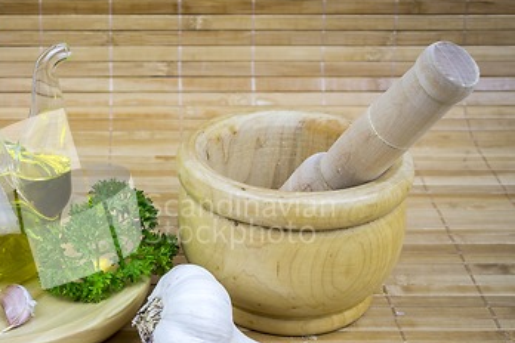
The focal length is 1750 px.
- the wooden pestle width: 30 millimetres
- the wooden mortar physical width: 130 millimetres
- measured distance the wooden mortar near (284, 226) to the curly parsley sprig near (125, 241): 108 millimetres
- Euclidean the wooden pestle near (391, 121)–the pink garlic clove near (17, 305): 223 millimetres
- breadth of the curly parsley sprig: 71 millimetres
